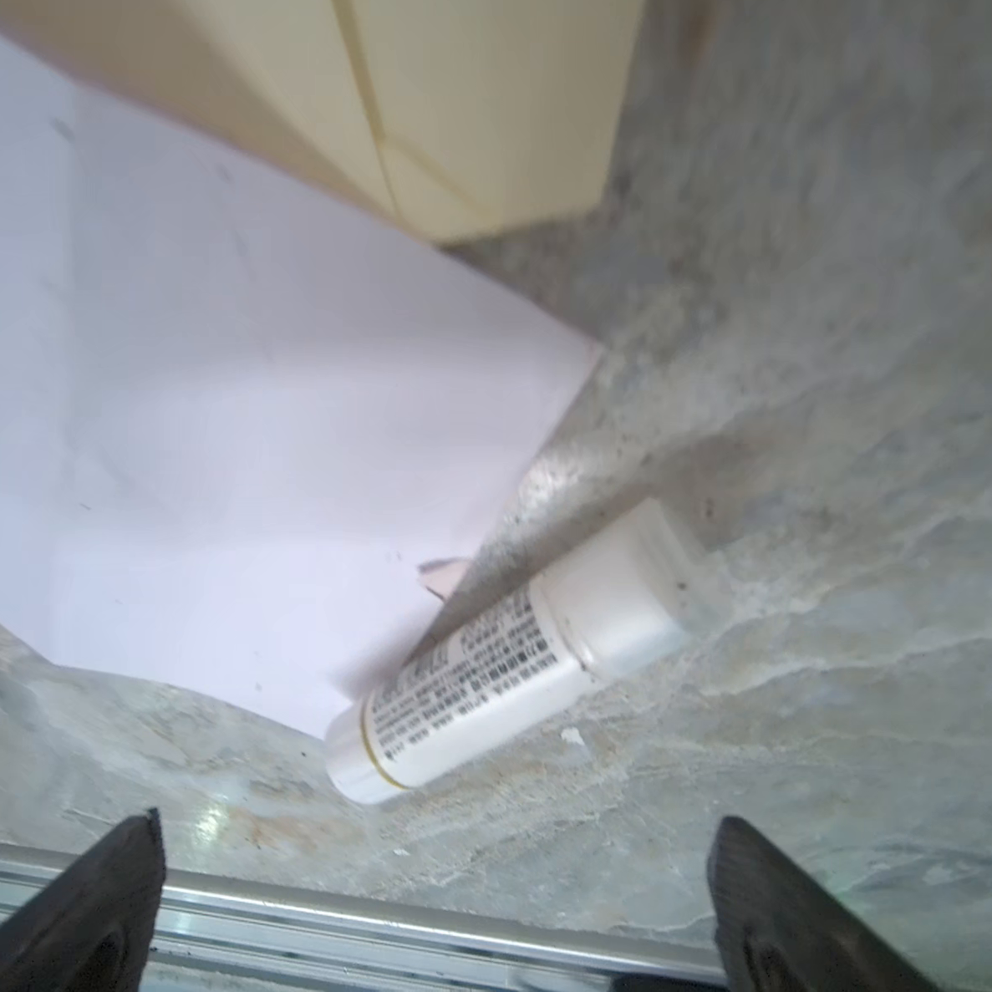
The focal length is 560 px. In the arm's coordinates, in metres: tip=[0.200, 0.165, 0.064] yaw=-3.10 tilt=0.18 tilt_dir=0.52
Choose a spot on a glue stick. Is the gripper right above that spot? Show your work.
Glue stick: pixel (515, 658)
Where the gripper would land: (439, 687)
Gap right in the picture ~ 0.016 m
Gap up in the picture ~ 0.012 m
Picture right, in the arm's axes = (cos(yaw), sin(yaw)) = (cos(-3.10), sin(-3.10)) = (-0.999, -0.042)
Picture up, in the arm's axes = (-sin(yaw), cos(yaw)) = (0.042, -0.999)
Move = gap right * picture right + gap up * picture up = 0.016 * (-0.999, -0.042) + 0.012 * (0.042, -0.999) = (-0.015, -0.013) m
Goal = tip + move = (0.200, 0.165) + (-0.015, -0.013) = (0.185, 0.152) m
Length of the move = sqrt((-0.015)**2 + (-0.013)**2) = 0.01985 m
Lined up (within 0.02 m)? 0.01985 < 0.02, so yes
